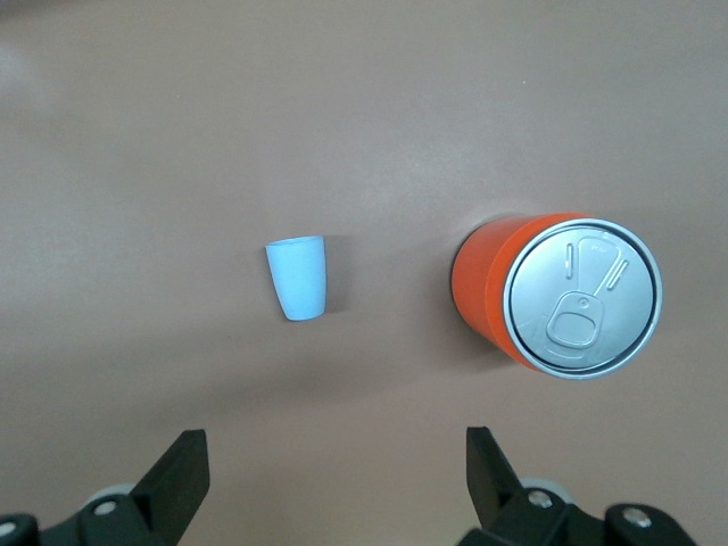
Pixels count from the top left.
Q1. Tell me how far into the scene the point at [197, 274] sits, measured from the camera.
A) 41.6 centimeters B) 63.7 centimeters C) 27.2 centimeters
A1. B

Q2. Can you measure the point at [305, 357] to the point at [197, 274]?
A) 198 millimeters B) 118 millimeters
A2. A

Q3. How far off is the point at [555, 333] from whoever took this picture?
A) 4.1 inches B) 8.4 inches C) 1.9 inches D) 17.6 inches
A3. D

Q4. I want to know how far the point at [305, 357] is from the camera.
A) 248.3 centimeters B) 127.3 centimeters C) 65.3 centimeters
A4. C

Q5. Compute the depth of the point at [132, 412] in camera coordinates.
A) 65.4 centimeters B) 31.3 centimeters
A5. A

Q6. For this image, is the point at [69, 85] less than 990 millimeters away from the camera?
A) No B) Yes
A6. B

